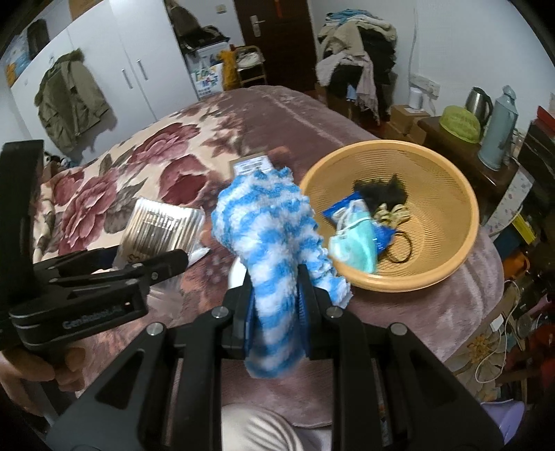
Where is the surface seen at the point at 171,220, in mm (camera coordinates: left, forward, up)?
(83, 159, 1)

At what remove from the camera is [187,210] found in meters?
0.16

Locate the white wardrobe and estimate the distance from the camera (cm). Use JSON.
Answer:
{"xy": [146, 62], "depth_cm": 105.7}

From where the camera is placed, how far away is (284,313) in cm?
9.3

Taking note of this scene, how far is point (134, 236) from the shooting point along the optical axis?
0.15 meters

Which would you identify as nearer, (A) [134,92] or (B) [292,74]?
(A) [134,92]

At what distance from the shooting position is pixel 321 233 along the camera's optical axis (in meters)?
0.33

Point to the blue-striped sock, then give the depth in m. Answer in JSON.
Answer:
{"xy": [267, 222], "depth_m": 0.102}

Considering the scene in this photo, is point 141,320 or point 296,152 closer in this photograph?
point 141,320

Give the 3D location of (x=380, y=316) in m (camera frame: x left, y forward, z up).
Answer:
(-0.152, 0.256, -0.136)

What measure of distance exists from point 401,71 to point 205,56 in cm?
156.1

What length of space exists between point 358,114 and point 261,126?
114.3 cm

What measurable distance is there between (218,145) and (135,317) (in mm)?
634

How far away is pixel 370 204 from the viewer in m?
0.34

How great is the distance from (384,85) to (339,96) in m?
0.45

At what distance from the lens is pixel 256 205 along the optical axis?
4.20 inches

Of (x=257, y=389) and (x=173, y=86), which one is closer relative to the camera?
(x=257, y=389)

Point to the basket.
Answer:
[465,243]

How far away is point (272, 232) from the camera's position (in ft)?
0.33

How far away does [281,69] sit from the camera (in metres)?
1.97
